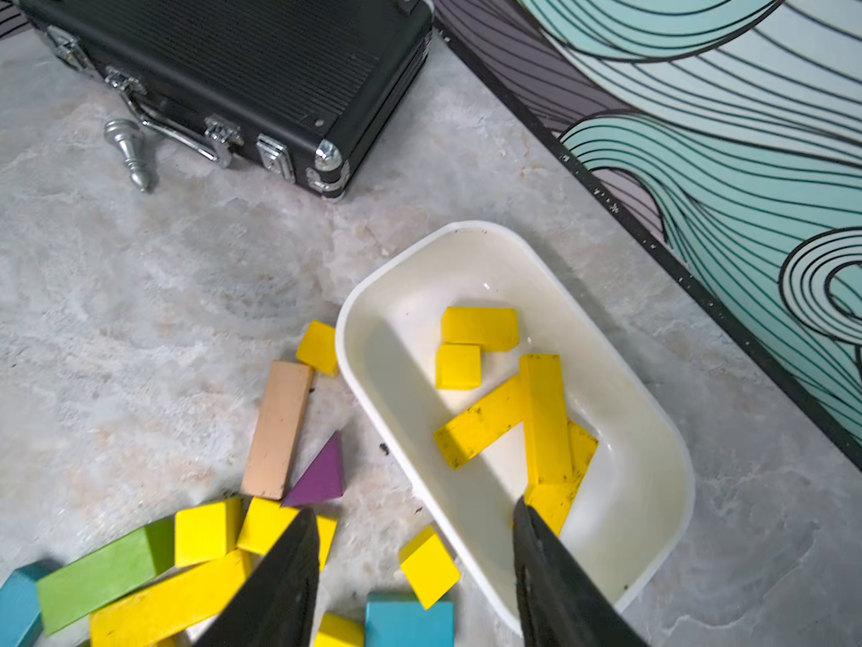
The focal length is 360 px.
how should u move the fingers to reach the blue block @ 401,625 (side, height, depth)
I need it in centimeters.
The three-part move needed to put the fingertips on the blue block @ 401,625 is 0.6 cm left, 19.1 cm down and 6.9 cm forward.
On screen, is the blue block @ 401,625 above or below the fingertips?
In the 2D image, the blue block @ 401,625 is below the fingertips.
